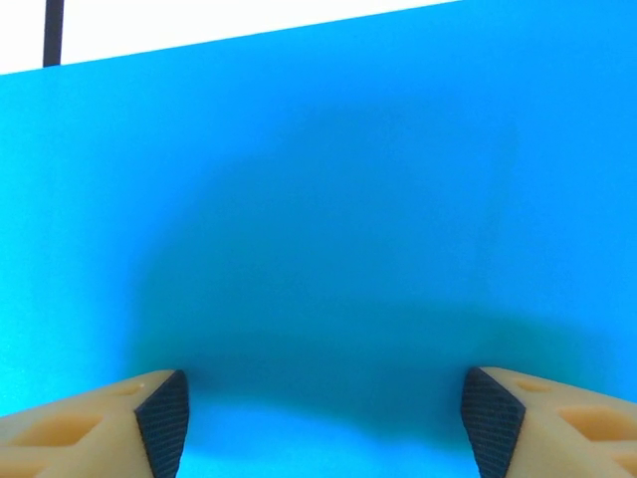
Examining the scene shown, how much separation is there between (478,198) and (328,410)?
5.9 centimetres

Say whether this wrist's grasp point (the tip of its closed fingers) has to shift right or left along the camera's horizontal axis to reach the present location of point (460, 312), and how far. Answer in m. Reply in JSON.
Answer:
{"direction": "right", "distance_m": 0.030}

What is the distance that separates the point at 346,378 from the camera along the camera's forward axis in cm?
9.1

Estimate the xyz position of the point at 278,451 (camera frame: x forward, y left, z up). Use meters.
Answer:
(0.095, 0.010, -0.051)

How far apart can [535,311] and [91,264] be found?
0.332ft

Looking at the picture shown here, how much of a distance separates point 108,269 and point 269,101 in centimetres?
5.2

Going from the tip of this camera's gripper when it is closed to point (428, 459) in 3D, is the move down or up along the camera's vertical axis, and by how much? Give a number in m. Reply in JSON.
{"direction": "down", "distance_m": 0.018}

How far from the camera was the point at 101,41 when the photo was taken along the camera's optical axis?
0.269 ft

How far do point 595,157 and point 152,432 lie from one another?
0.11 m

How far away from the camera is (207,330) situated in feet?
0.30

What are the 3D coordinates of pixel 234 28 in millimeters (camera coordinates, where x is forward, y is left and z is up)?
(80, 17, 44)

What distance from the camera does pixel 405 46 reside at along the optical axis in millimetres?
80

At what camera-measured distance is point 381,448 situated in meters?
0.09

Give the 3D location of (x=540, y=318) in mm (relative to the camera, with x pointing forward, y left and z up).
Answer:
(87, -50, -17)

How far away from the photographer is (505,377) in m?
0.08

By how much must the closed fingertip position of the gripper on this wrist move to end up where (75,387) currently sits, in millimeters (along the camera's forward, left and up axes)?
(2, 61, -1)

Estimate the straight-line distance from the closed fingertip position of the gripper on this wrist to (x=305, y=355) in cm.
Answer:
1.0

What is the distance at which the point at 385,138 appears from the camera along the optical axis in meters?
0.08

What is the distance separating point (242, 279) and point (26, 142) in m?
0.06

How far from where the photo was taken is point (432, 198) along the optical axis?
8.4 centimetres

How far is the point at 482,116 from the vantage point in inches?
3.20

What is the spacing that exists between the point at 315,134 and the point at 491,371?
0.206 feet
